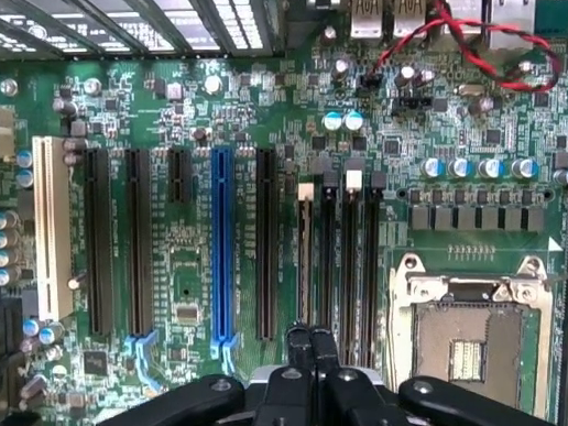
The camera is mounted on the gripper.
<question>How far back is the spot at pixel (151,294) relative to the spot at pixel (491,54), as seen by the camera? (in centimetres)</question>
<answer>3.3cm</answer>
<question>Could you check which is nearer to the camera, the spot at pixel (58,15) or the spot at pixel (348,40)?</question>
<answer>the spot at pixel (58,15)</answer>
<question>Say whether the empty processor socket seen at (469,345) is located less than 11cm from the camera that shot this. Reply YES or NO.</question>
<answer>NO</answer>
<question>What depth does the camera see the spot at pixel (172,415) at? (in centimetres)</question>
<answer>8.8cm</answer>
